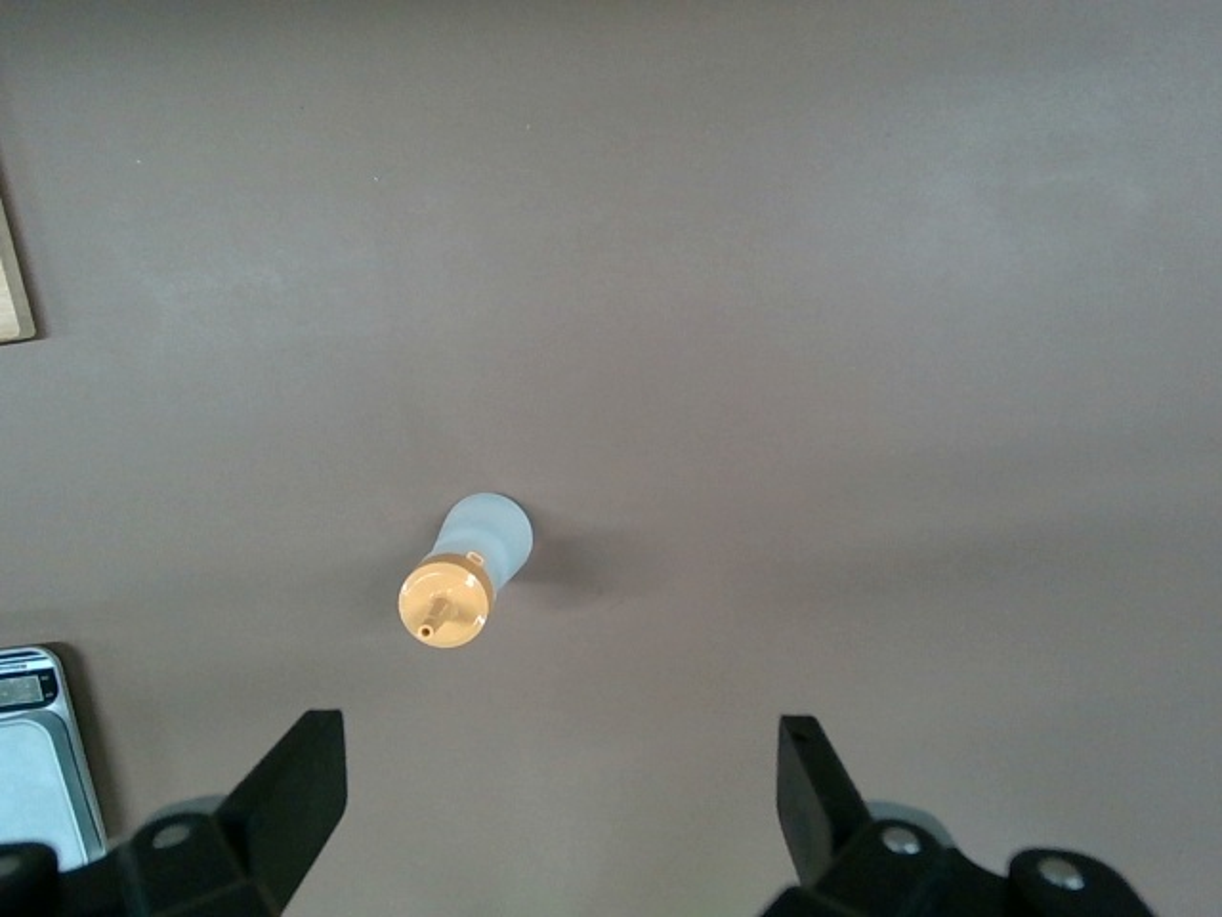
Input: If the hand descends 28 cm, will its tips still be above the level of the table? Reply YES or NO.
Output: YES
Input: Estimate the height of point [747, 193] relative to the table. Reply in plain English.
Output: Relative to the table, the height of point [747, 193] is 0.0 cm.
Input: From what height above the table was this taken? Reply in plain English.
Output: The camera is 56.6 cm above the table.
